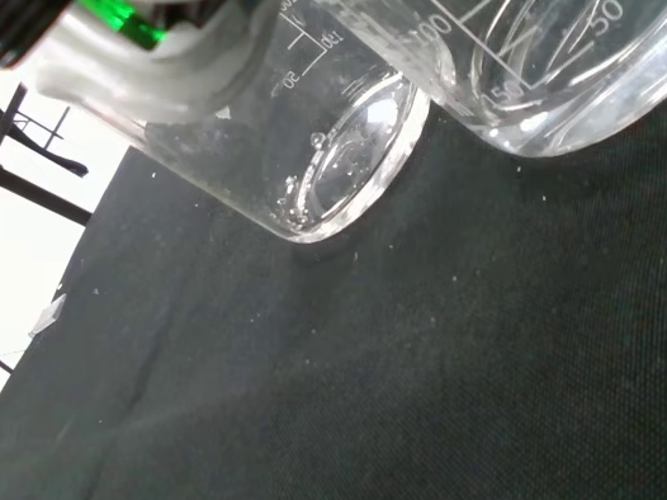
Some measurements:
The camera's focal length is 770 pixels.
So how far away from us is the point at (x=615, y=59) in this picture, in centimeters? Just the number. 12.4
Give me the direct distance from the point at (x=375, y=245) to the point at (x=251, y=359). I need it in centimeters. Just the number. 4.8
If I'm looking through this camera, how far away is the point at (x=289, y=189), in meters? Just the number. 0.194
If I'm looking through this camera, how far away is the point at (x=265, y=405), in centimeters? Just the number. 18.1
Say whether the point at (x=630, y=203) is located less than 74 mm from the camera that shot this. no
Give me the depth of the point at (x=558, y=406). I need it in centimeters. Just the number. 10.9
